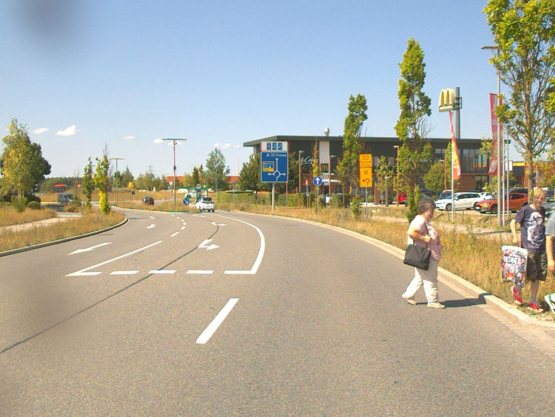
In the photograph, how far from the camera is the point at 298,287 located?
11.3 metres

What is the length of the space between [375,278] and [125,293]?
4.68 meters

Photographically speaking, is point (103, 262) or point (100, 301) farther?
point (103, 262)

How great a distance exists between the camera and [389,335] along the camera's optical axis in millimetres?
7426

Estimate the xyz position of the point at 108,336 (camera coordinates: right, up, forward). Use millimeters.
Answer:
(-1840, -1325, 7384)

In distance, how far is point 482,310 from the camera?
361 inches

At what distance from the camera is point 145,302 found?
9.70 m

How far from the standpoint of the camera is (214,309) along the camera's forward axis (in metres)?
9.05

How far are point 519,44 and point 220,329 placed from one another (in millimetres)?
7995

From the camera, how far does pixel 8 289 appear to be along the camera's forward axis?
38.0 ft

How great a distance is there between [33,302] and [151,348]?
3760 millimetres

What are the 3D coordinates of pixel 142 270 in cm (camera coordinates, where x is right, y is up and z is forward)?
(-276, -120, 1389)

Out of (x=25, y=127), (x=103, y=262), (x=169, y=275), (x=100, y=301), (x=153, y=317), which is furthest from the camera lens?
(x=25, y=127)

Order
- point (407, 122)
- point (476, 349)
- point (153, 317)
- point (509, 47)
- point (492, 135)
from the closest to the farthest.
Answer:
point (476, 349) < point (153, 317) < point (509, 47) < point (407, 122) < point (492, 135)

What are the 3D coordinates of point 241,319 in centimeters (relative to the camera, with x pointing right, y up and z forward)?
(-45, -132, 845)

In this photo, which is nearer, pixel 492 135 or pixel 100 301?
pixel 100 301

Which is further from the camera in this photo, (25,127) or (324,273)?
(25,127)

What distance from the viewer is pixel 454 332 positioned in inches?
301

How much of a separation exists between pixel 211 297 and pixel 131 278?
9.70 ft

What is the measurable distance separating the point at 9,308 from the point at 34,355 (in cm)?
311

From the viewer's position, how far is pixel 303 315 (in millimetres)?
8824

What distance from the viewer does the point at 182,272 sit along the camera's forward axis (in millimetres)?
13371

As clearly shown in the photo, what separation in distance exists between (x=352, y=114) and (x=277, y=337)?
2744cm
